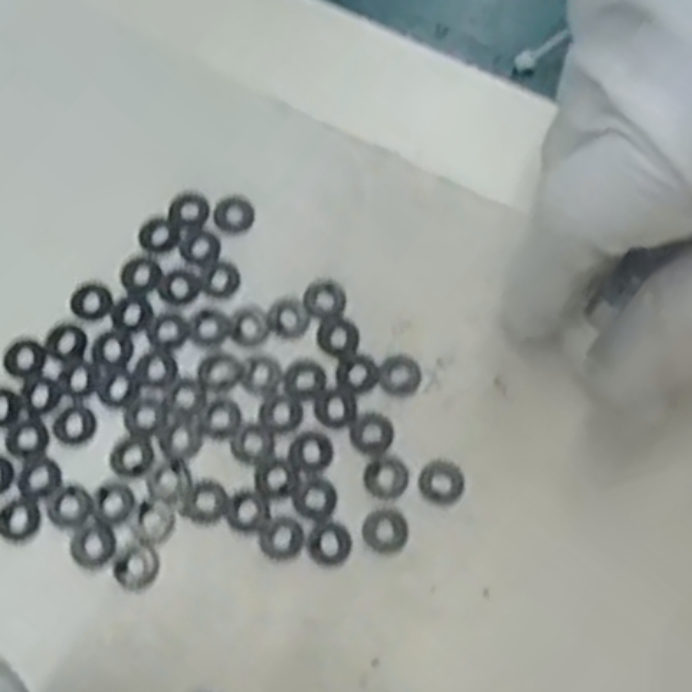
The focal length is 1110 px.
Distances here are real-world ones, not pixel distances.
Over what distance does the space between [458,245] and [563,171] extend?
0.059 m

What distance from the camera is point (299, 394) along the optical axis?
272 millimetres

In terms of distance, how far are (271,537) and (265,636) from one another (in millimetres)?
22

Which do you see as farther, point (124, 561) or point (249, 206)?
point (249, 206)

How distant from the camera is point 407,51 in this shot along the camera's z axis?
12.03 inches

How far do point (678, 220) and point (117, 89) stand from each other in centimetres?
15.4

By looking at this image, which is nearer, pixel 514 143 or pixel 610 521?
pixel 610 521

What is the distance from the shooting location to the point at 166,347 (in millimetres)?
274

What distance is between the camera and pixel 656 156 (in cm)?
21.1

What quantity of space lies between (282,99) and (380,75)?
2.8 cm

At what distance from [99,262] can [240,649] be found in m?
0.101

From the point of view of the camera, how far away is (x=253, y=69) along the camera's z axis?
0.301 m

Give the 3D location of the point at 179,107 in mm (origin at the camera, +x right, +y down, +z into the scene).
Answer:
(-45, -65, 294)

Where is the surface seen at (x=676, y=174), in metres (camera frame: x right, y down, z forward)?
(0.062, -0.032, 0.210)

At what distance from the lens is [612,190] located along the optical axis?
22.0 cm

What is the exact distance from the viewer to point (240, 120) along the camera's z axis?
0.296m

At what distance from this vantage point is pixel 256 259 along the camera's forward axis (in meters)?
0.283

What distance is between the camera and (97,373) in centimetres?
27.1

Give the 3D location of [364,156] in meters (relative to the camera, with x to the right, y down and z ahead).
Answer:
(0.005, -0.051, 0.294)

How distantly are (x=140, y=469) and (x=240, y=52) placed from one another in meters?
0.120

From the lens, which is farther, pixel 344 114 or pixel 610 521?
pixel 344 114
